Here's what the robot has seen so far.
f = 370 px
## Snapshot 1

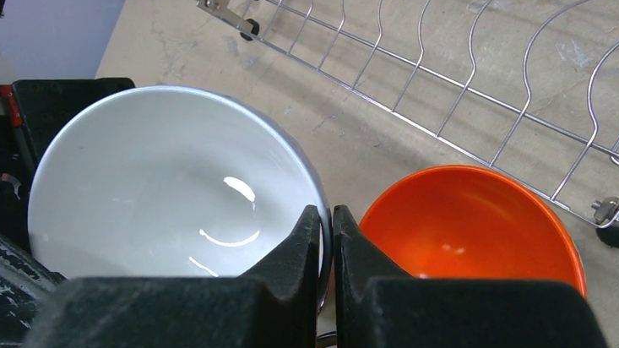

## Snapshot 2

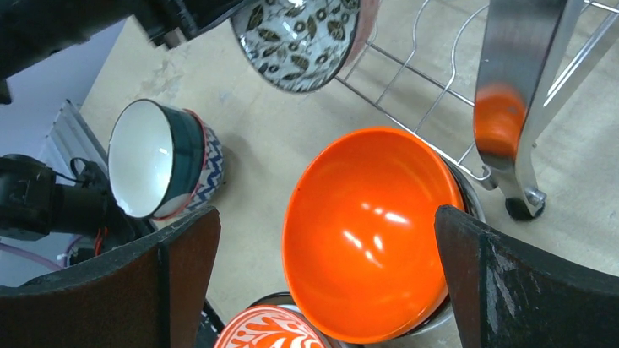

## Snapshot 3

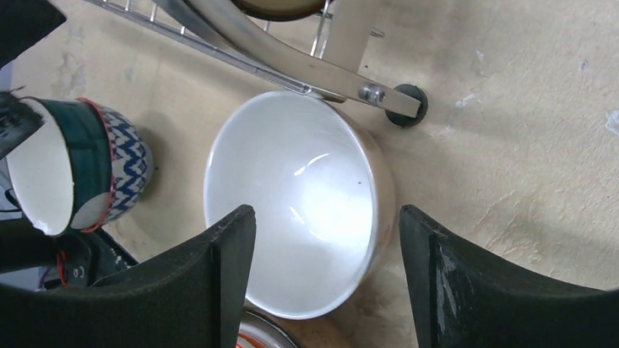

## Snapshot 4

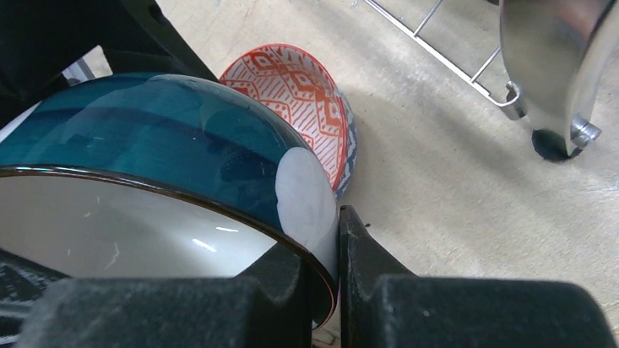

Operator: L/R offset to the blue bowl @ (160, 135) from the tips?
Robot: Roughly 3.7 cm to the left for the blue bowl @ (160, 135).
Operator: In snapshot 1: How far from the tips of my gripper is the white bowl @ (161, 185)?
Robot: I estimate 8.0 cm.
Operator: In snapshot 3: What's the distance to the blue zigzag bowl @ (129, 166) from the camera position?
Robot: I'd estimate 30.3 cm.
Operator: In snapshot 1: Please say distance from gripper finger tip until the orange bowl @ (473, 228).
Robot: Looks like 8.9 cm.
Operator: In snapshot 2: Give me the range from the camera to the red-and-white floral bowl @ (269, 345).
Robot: Depth: 26.7 cm.
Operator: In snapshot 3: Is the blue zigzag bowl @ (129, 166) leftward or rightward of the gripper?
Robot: Going by the photo, left.
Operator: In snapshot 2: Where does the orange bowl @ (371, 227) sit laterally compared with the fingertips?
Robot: Should be 2.6 cm to the right.
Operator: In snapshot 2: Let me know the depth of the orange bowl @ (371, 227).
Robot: That's 22.3 cm.
